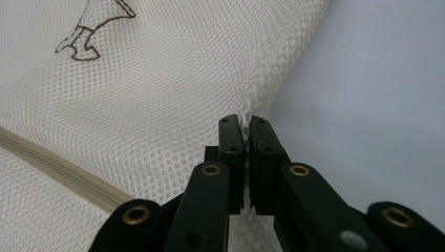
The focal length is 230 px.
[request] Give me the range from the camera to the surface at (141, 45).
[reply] The surface at (141, 45) sits about 204 millimeters away.
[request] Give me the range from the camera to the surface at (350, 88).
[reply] The surface at (350, 88) sits about 148 millimeters away.
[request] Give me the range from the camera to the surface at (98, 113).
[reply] The surface at (98, 113) sits about 177 millimeters away.
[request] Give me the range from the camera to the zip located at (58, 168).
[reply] The zip located at (58, 168) sits about 163 millimeters away.
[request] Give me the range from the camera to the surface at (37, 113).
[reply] The surface at (37, 113) sits about 183 millimeters away.
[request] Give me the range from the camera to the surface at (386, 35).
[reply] The surface at (386, 35) sits about 161 millimeters away.
